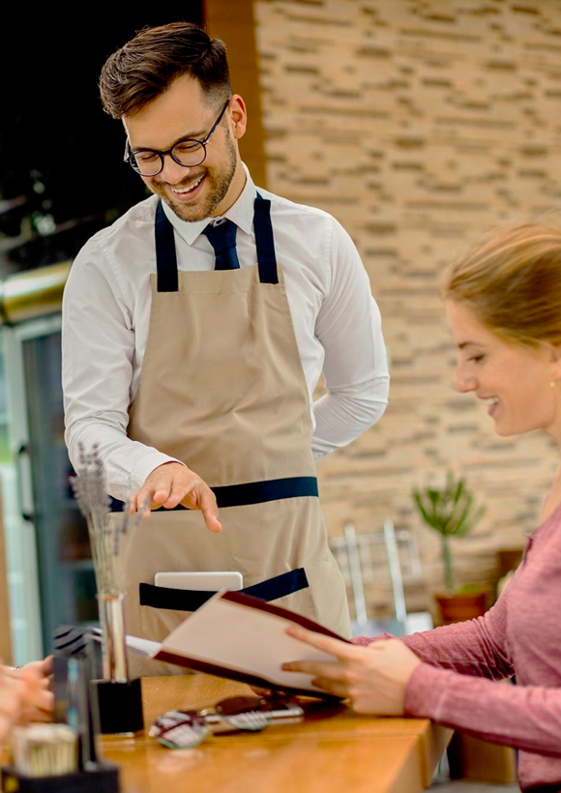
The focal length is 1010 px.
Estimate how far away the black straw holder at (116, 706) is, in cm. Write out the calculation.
Opposite edges: (119, 681), (119, 734)
Physical size: about 6.7 cm
Size in pixels = 734 - 681 = 53 px
Depth = focal length * physical size / size in pixels = 1010 * 6.7 / 53 = 127.7 cm
